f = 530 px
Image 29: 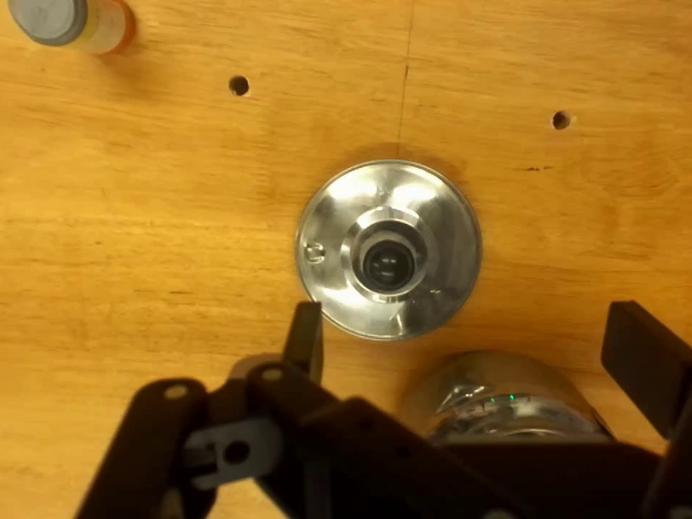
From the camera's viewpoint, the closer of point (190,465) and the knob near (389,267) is point (190,465).
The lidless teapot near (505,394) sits 24 cm from the camera.
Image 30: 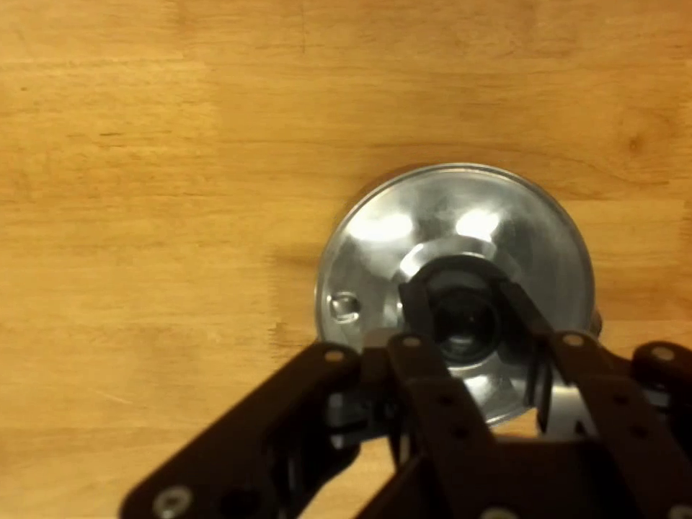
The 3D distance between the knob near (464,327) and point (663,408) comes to 6 cm.
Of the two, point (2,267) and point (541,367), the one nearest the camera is point (541,367).
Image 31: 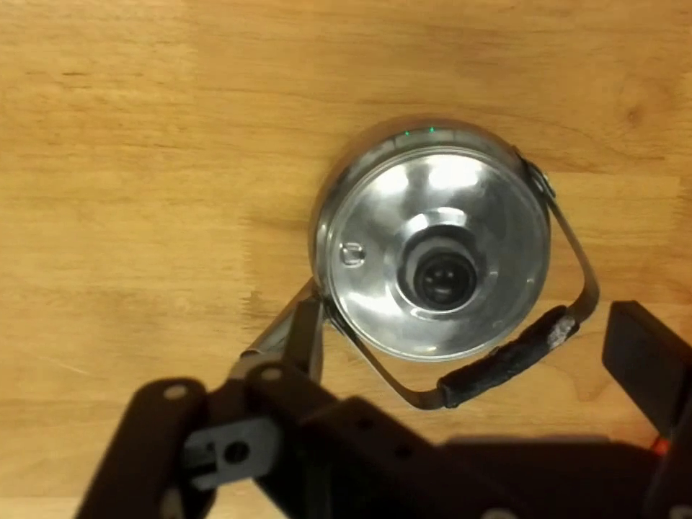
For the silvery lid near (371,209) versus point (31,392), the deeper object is point (31,392).
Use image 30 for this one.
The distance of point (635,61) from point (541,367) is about 22 cm.
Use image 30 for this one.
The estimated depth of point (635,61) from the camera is 27 cm.
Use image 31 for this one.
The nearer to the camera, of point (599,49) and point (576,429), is point (599,49).
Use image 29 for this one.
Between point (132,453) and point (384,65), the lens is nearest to point (132,453).
